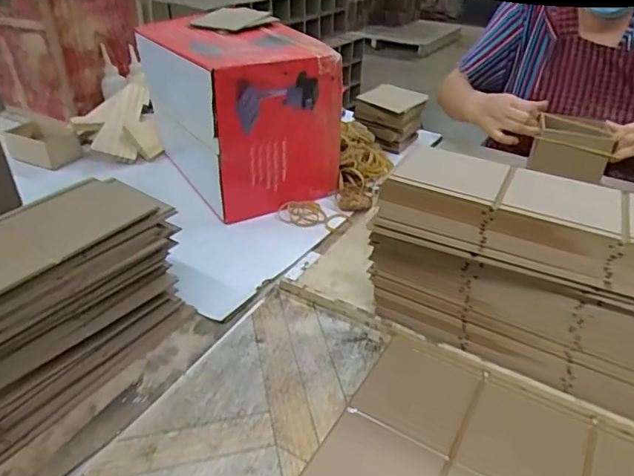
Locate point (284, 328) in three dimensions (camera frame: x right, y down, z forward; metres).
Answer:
(-0.039, 0.110, 0.601)

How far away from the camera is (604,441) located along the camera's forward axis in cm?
47.0

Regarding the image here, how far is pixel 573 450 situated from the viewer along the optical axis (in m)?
0.46

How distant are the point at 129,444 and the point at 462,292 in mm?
362

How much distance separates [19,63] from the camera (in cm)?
116.1

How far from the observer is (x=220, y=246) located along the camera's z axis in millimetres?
800

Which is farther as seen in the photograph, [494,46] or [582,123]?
[494,46]

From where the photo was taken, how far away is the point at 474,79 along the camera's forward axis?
107.6 cm

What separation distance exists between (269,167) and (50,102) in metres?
0.69

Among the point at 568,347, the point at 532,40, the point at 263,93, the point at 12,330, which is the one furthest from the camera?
the point at 532,40

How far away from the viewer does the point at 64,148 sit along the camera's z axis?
3.359 ft

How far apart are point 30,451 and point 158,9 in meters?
1.83

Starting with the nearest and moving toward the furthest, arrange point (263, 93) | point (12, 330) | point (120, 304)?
1. point (12, 330)
2. point (120, 304)
3. point (263, 93)

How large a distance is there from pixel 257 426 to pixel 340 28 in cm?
237.5

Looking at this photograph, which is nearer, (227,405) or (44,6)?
(227,405)

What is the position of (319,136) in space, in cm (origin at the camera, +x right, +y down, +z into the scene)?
(0.4, -16.7, 81.2)

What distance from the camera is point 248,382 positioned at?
534 millimetres

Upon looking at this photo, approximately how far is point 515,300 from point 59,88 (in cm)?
108.8

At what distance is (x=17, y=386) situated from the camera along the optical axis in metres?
0.47

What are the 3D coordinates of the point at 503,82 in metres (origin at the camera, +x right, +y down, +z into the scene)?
(0.404, -0.336, 1.060)

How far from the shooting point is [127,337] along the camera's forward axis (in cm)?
55.8

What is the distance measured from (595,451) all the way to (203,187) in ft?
2.27

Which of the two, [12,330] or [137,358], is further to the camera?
[137,358]
